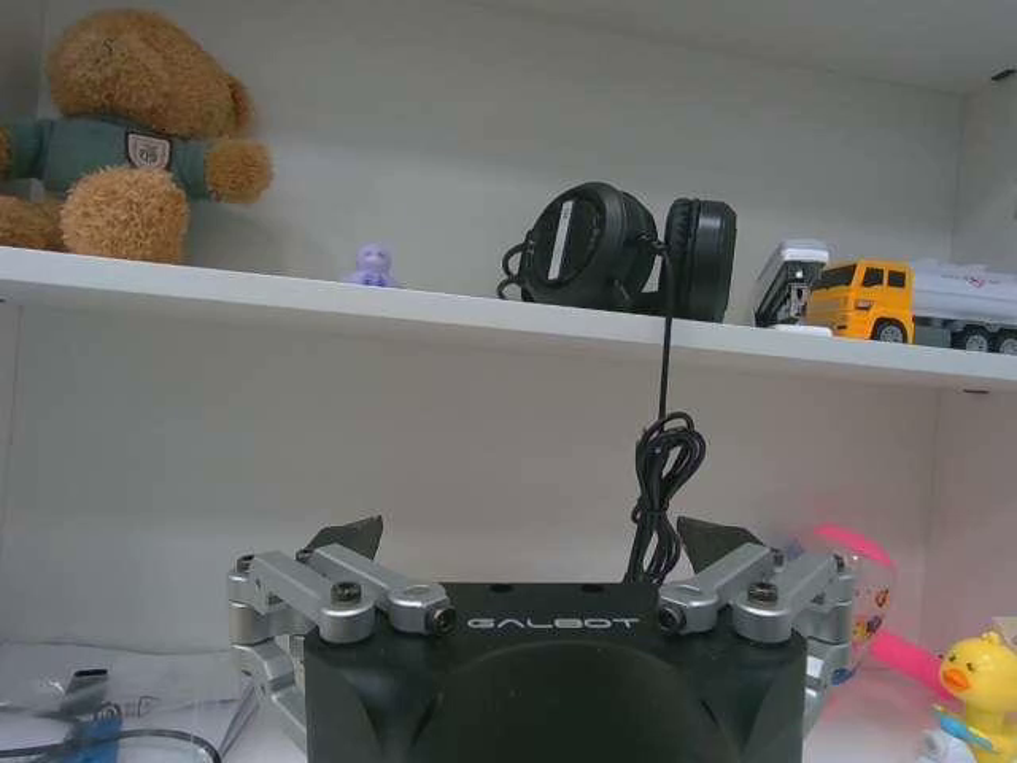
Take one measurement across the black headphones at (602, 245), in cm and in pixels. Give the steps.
Physical size ~ 15.0 cm
Opposite edges: (526, 237), (731, 261)
Apparent size = sqrt((731 - 526)**2 + (261 - 237)**2) = 206 px
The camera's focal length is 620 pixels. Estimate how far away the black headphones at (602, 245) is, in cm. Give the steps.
Distance = focal length * physical size / apparent size = 620 * 15.0 / 206 = 45.1 cm
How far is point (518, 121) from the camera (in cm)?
62.4
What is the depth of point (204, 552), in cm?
57.9
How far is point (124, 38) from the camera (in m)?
0.459
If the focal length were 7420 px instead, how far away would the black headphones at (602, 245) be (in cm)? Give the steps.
Distance = focal length * physical size / apparent size = 7420 * 15.0 / 206 = 540.3 cm
